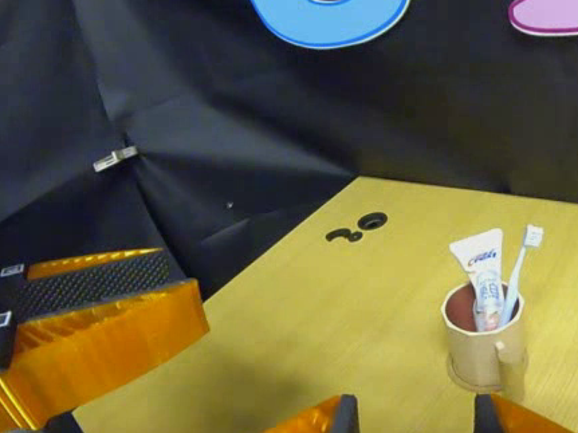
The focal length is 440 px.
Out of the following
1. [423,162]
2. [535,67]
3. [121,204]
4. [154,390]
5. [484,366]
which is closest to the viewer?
[484,366]

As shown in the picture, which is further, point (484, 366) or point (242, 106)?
point (242, 106)

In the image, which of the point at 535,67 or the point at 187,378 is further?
the point at 187,378

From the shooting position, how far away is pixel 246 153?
0.863 m

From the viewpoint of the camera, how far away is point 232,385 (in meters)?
0.526

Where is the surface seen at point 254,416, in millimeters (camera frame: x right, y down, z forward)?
(-57, 271, 475)

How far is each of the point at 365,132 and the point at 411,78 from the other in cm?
16.5

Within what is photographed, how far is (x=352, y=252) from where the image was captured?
68.3 centimetres

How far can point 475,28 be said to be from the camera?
1.455 ft

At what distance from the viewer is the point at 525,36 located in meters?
0.408

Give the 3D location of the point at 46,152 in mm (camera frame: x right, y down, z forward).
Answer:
(-546, -151, 830)

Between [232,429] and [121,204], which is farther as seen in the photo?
[121,204]

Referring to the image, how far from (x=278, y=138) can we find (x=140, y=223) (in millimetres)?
437

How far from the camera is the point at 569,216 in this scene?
0.544 metres

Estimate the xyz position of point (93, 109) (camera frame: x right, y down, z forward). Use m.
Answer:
(-0.444, -0.254, 0.853)

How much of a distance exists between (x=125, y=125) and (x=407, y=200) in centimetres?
62.9

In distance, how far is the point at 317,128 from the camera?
75.9cm

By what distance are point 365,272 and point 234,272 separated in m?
0.514

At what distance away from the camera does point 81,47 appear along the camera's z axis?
0.772 m

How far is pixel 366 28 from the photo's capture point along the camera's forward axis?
534 mm

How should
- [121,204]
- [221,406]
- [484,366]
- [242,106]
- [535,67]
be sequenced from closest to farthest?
[484,366], [535,67], [221,406], [242,106], [121,204]

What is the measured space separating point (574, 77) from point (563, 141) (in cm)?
11.6

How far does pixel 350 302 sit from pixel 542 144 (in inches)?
14.56
